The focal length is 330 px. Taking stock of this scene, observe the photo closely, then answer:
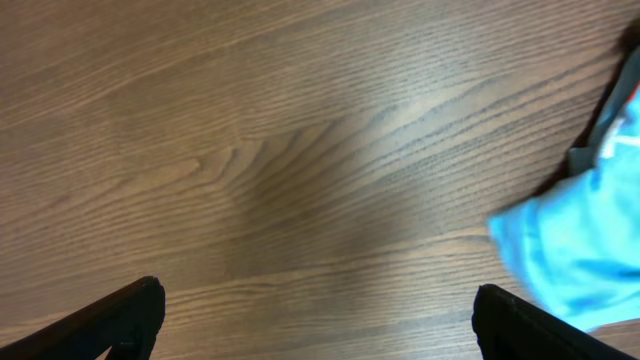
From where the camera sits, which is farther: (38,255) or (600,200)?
(38,255)

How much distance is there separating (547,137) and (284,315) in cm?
27.8

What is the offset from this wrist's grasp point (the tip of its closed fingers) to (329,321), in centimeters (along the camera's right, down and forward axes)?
(0.9, 9.9, 21.0)

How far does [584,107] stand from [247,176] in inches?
11.26

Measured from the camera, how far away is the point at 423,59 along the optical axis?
268 mm

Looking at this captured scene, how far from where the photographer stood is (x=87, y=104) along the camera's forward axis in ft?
1.034

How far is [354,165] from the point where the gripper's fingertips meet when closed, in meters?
0.198

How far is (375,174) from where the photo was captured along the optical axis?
0.932 feet

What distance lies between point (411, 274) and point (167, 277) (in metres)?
0.237

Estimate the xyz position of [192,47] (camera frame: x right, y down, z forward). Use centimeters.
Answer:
(-11.7, -12.1, 29.4)

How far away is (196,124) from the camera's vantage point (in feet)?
0.990

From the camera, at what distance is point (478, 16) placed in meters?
0.259

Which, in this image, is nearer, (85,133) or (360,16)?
(360,16)

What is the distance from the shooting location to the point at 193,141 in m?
0.304

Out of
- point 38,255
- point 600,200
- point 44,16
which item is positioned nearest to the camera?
point 600,200

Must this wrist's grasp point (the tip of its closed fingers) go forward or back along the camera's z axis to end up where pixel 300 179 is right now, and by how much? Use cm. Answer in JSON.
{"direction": "forward", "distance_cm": 19.8}

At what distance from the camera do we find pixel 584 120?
0.841 feet

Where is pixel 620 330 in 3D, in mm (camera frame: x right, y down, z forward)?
(251, 125, 270)

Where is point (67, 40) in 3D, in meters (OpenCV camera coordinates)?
(-0.245, -0.136, 0.311)

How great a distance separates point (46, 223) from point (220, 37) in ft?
0.875

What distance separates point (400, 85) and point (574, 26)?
0.138m

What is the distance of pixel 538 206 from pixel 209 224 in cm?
29.0

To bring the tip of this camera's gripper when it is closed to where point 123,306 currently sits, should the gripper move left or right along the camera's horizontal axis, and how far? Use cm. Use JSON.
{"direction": "left", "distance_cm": 4.6}

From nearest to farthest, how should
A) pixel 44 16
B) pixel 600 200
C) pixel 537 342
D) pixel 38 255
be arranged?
1. pixel 537 342
2. pixel 600 200
3. pixel 44 16
4. pixel 38 255

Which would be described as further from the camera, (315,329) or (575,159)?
(315,329)

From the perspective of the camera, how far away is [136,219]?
321 mm

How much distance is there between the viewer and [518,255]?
0.273 metres
